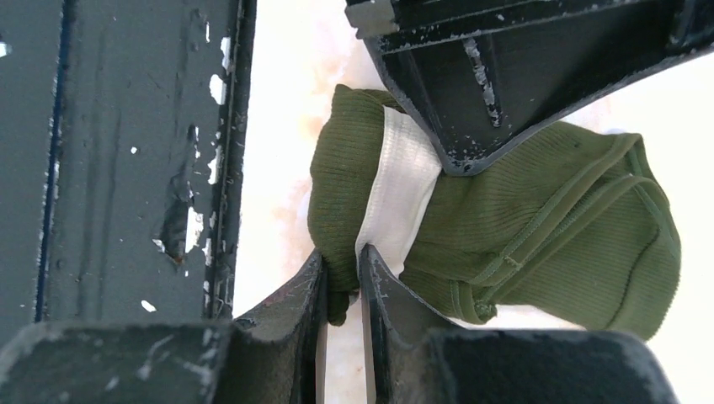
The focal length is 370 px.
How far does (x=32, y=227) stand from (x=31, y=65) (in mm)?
61

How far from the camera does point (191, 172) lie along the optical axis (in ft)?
0.50

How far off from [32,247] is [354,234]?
0.406 ft

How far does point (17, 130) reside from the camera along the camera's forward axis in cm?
13.5

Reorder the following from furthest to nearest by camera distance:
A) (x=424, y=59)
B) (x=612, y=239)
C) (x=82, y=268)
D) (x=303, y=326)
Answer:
1. (x=612, y=239)
2. (x=82, y=268)
3. (x=424, y=59)
4. (x=303, y=326)

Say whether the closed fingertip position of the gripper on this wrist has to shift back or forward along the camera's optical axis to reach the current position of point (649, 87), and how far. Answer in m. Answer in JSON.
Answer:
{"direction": "forward", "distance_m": 0.044}

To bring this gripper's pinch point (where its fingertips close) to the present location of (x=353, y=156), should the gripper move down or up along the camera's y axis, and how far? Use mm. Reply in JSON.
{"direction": "up", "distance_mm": 38}

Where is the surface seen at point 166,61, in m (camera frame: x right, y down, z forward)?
(-0.079, -0.059, 0.149)

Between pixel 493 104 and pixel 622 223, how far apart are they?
4.25 inches

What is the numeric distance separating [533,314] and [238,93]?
17.4cm

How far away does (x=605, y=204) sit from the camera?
0.16 meters

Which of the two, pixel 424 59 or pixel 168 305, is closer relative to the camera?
pixel 424 59

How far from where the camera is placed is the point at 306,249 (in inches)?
6.39

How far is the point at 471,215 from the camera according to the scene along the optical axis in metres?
0.15

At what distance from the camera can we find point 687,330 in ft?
0.65

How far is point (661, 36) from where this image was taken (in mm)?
75

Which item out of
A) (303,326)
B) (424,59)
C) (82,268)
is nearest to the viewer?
(303,326)

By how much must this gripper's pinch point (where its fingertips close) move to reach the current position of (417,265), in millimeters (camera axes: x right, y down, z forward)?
(29, 6, 7)

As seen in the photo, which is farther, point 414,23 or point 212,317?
point 212,317

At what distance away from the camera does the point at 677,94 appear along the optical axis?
196 millimetres

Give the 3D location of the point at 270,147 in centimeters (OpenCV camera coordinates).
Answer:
(-3.8, -2.5, 15.9)

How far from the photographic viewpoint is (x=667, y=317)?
0.20m

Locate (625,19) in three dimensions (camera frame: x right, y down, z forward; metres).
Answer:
(0.057, -0.040, 0.077)

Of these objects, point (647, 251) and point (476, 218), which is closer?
point (476, 218)

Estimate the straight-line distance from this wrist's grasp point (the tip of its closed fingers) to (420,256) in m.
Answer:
0.03

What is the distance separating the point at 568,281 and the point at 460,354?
160 millimetres

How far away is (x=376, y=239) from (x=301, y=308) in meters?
0.07
